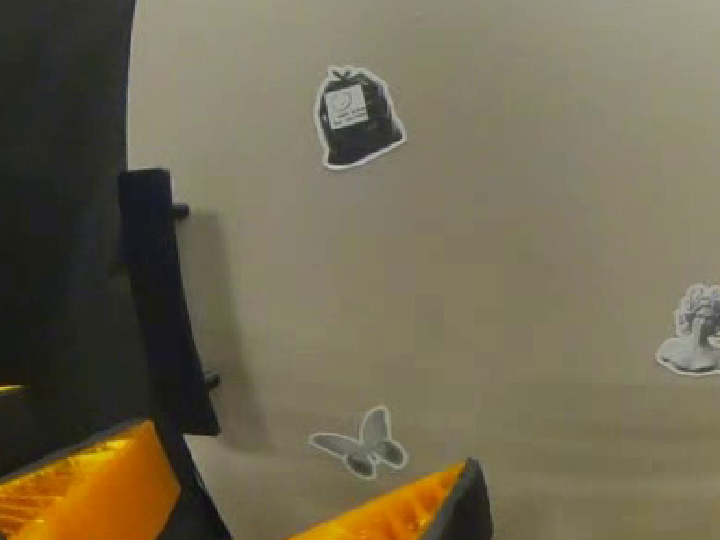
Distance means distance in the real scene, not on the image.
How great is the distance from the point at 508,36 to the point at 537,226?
0.357 feet

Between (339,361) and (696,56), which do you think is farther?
(339,361)

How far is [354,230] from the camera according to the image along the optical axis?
1.002ft

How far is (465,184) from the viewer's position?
0.928 feet

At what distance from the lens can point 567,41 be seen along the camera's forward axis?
0.25 meters

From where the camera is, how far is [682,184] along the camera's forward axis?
0.25 meters

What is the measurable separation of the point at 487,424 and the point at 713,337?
13.2 cm

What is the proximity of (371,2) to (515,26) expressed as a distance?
79 millimetres

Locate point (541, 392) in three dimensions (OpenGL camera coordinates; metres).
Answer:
(0.090, -0.074, -0.292)

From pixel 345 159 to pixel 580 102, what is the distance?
12.3 cm

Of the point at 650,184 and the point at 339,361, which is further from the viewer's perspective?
the point at 339,361

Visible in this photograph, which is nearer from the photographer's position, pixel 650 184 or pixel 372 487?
pixel 650 184

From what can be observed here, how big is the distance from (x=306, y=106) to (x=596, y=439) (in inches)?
9.91

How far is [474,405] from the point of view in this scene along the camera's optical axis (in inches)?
12.01

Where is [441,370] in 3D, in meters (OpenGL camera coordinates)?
(0.040, -0.060, -0.307)

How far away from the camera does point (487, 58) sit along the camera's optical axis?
10.54 inches

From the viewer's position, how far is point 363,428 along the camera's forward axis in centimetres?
32.9

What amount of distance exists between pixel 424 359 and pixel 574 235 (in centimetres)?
10.8

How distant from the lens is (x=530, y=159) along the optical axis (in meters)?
0.27

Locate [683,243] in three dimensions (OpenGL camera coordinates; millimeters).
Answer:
(157, 13, -255)

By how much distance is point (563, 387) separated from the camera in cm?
28.8
